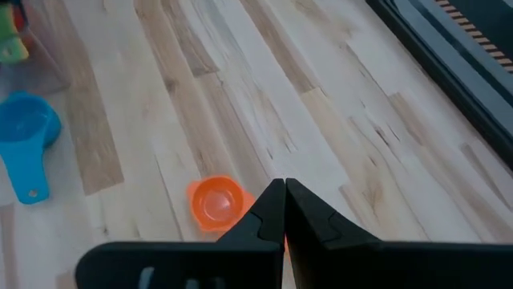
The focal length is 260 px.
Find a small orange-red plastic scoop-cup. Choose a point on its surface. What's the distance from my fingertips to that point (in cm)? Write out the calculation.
Where the fingertips would meet: pixel (285, 190), depth ≈ 10.9 cm
Small orange-red plastic scoop-cup: pixel (221, 201), depth ≈ 30.8 cm
Forward = object depth - fingertip depth = 30.8 - 10.9 = 19.9 cm
Right of the fingertips ≈ -5.7 cm
Down from the fingertips ≈ 4.8 cm
Straight-line distance = √(forward² + right² + down²) = √(19.9² + (-5.7)² + 4.8²) = 21.2 cm
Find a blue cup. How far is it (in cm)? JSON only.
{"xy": [29, 119], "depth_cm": 32.7}
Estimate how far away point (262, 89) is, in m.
0.390
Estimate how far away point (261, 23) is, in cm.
44.5
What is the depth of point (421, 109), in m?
0.398
